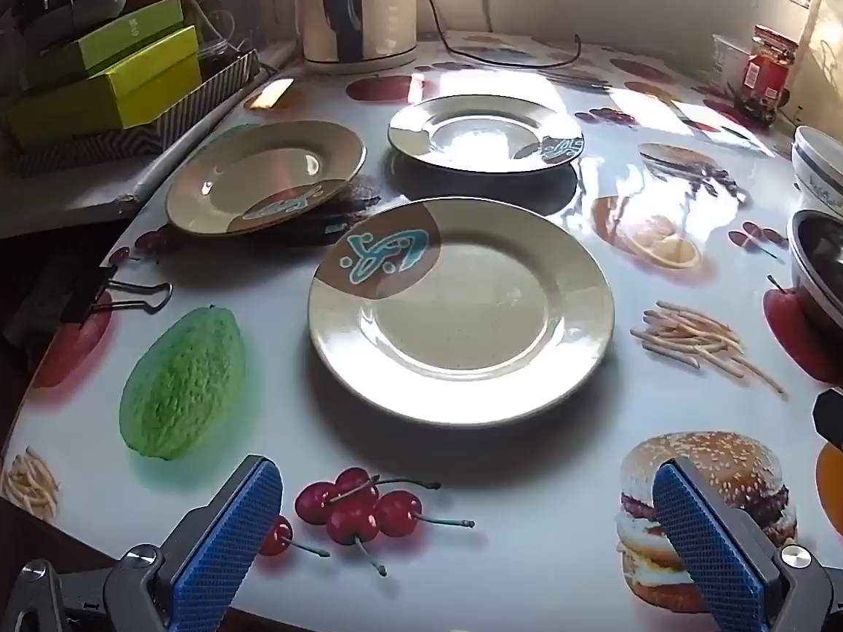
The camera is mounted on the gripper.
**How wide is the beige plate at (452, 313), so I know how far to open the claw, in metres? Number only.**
0.143

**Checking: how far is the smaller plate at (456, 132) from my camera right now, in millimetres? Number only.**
330

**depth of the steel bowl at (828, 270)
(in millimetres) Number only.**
246

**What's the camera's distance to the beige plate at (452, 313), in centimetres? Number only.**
21.4

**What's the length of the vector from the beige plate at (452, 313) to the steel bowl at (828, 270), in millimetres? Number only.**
279

